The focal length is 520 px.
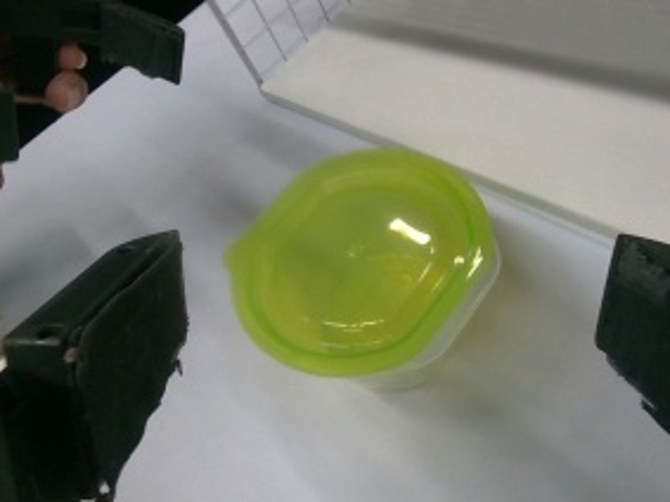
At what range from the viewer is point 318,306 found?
206mm

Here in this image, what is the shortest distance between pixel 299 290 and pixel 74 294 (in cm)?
14.3

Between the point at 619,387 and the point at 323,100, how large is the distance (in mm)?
249

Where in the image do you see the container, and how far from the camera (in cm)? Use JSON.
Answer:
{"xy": [361, 264], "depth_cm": 21.5}

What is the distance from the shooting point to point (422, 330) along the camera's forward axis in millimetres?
174

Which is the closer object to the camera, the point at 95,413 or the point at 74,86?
the point at 95,413

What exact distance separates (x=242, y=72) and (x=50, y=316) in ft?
1.343

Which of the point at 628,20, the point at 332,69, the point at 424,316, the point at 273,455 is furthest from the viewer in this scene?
the point at 332,69

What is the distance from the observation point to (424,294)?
0.187 metres

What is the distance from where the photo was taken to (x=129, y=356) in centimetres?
7.3

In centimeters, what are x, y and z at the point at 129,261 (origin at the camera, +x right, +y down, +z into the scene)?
(-3.2, 0.2, 7.9)

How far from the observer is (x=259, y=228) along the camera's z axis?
226 millimetres

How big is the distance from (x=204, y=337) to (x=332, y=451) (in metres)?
0.103

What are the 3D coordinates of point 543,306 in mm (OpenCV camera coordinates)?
(92, 24, 226)

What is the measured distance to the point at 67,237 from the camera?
1.290 feet

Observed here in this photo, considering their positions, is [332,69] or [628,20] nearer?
[628,20]

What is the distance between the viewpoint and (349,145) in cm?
33.4

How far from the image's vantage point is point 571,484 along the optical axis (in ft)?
0.608
